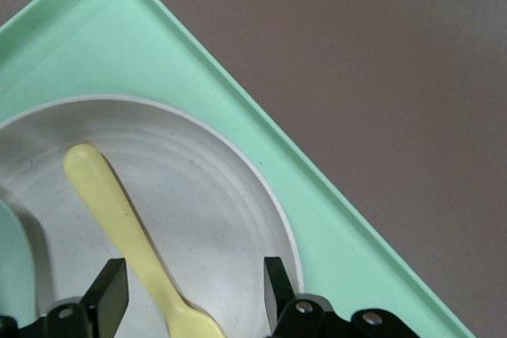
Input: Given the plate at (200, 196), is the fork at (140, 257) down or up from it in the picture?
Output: down
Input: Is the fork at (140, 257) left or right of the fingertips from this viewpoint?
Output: left
